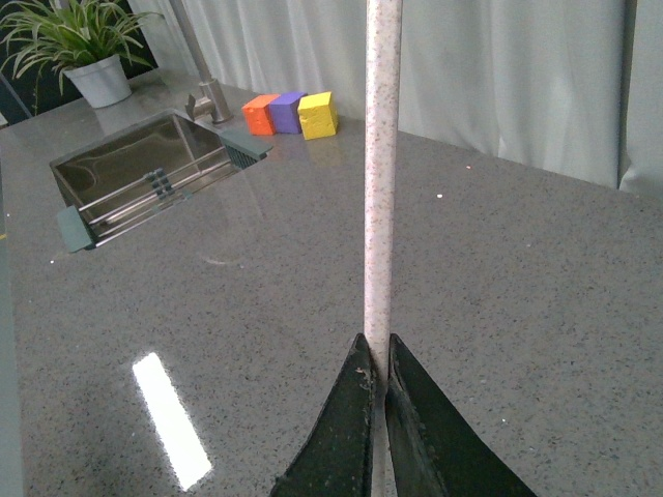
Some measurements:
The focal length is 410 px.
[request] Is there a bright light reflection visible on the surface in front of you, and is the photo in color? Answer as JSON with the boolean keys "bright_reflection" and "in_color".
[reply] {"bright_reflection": true, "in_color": true}
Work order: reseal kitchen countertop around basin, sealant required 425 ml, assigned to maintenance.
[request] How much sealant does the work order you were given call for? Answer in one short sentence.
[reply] The work order calls for 425 ml of sealant.
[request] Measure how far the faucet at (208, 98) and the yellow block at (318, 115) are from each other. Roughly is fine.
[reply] The segment joining the faucet at (208, 98) and the yellow block at (318, 115) has a length of 0.32 metres.
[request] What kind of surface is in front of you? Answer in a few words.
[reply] A grey speckled countertop
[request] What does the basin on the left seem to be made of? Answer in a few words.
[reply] Shiny metal, like stainless steel
